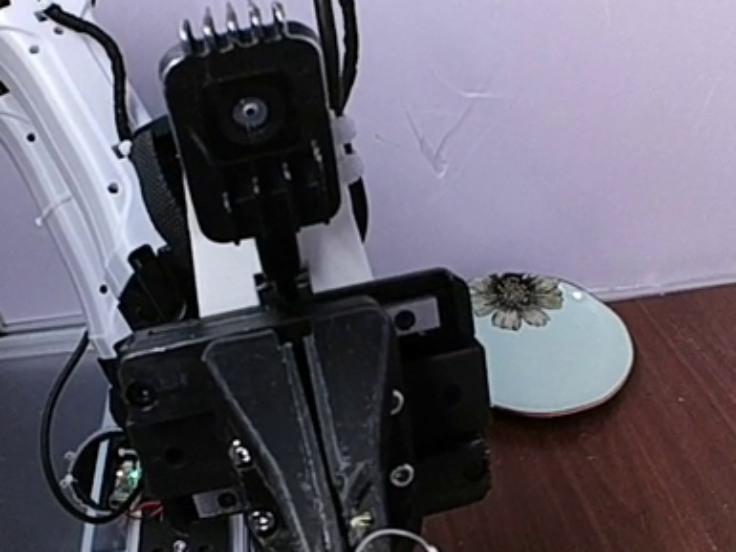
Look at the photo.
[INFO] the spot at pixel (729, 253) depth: 75.5 centimeters
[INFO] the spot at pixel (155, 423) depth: 16.5 centimeters
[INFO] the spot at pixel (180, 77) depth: 12.6 centimeters
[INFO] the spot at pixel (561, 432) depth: 52.7 centimeters
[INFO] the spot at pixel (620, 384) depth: 54.3 centimeters
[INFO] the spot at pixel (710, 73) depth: 61.0 centimeters
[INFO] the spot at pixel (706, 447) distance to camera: 50.0 centimeters
